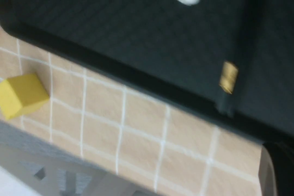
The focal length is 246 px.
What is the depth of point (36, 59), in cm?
26.6
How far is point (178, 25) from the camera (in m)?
0.194
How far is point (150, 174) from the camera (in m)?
0.248
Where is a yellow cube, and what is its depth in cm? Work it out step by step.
Pixel: (24, 95)
Endpoints: (16, 76), (28, 113)
Span in the image = √((28 - 16)² + (113 - 76)²) = 39 px
Real span ≈ 4.2 cm
Distance = focal length · real span / span in the image = 246 · 4.2 / 39 = 26.5 cm
